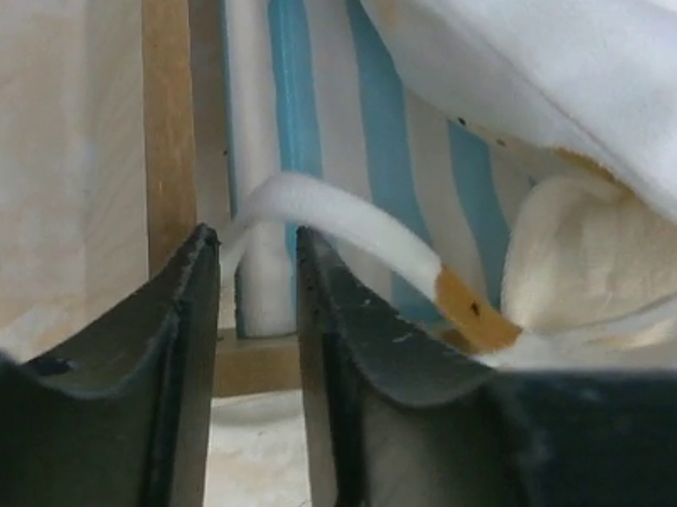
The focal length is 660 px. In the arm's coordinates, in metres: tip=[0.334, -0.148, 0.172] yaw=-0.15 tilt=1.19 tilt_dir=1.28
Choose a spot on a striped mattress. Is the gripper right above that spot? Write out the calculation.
Striped mattress: at (379, 133)
Where the gripper would land: (147, 301)
Offset right in the image ≈ 0.068 m
Offset up in the image ≈ 0.055 m
Image right, in the arm's axes = (cos(yaw), sin(yaw)) = (cos(-0.15), sin(-0.15)) = (0.989, -0.149)
Image up, in the arm's axes = (-sin(yaw), cos(yaw)) = (0.149, 0.989)
Move = offset right * image right + offset up * image up = 0.068 * (0.989, -0.149) + 0.055 * (0.149, 0.989) = (0.075, 0.044) m
New position = tip + move = (0.334, -0.148) + (0.075, 0.044) = (0.409, -0.104) m
Length of the move = sqrt(0.075^2 + 0.044^2) = 0.087 m
Lined up (within 0.02 m)? 0.087 >= 0.02, so no
